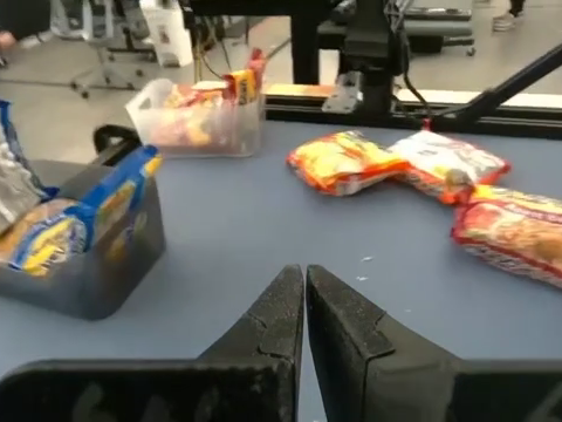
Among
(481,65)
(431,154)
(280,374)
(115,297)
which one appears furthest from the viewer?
(481,65)

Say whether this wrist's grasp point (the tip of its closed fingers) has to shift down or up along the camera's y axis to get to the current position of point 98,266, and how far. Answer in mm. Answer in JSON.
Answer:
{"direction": "down", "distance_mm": 27}

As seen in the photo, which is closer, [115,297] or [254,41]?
[115,297]

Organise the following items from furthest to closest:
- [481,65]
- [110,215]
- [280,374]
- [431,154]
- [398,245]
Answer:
[481,65], [431,154], [398,245], [110,215], [280,374]

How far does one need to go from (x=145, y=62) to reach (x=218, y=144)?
422.4cm

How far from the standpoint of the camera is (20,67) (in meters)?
4.394

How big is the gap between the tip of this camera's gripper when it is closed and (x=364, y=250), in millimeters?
295

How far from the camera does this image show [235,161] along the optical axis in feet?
1.854

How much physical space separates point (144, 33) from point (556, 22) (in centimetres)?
449.7

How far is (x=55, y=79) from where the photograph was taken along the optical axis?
3.938 m

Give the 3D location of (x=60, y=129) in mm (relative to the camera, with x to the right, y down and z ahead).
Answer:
(-1745, -643, 2928)

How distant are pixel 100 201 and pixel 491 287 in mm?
342

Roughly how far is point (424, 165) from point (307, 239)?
16.8 centimetres

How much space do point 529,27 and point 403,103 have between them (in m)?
4.621

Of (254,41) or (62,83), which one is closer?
(62,83)

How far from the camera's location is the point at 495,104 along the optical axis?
55.7 cm

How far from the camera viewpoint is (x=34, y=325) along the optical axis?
0.341 meters

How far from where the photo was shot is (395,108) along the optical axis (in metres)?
0.634

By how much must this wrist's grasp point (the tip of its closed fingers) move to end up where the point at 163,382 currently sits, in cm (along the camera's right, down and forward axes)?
(-1.8, -0.4, -7.5)

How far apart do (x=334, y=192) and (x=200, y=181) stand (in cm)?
18.8

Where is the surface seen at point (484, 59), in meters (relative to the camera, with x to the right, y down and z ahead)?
(1.817, -1.359, 3.440)

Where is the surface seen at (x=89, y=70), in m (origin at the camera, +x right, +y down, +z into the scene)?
(-2.088, -1.525, 4.053)

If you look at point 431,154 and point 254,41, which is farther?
point 254,41

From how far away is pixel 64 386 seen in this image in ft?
0.114

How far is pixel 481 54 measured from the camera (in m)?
3.533

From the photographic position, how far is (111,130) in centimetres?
61.1

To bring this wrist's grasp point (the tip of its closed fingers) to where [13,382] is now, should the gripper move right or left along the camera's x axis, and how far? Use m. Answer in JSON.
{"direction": "left", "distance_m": 0.032}
